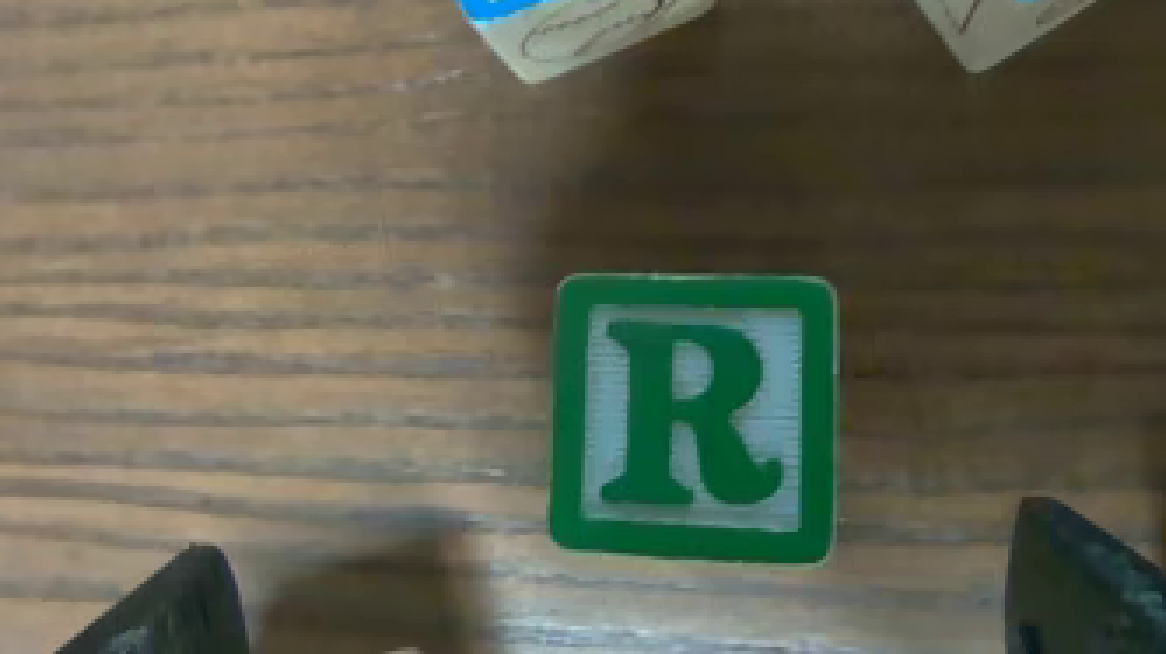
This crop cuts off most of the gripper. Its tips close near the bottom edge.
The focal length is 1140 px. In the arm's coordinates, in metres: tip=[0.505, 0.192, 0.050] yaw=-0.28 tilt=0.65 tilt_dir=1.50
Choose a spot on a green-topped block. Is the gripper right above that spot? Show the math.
Green-topped block: pixel (691, 354)
Going straight down, the gripper lands at: (656, 565)
Offset right in the image ≈ 0.007 m
Offset up in the image ≈ 0.025 m
Image right, in the arm's axes = (cos(yaw), sin(yaw)) = (cos(-0.28), sin(-0.28)) = (0.961, -0.276)
Image up, in the arm's axes = (-sin(yaw), cos(yaw)) = (0.276, 0.961)
Move = offset right × image right + offset up × image up = 0.007 × (0.961, -0.276) + 0.025 × (0.276, 0.961) = (0.014, 0.022) m
Goal = tip + move = (0.505, 0.192) + (0.014, 0.022) = (0.519, 0.214) m
Distance to move = √(0.014² + 0.022²) = 0.026 m
Lined up (within 0.02 m)? 0.026 ≥ 0.02, so no
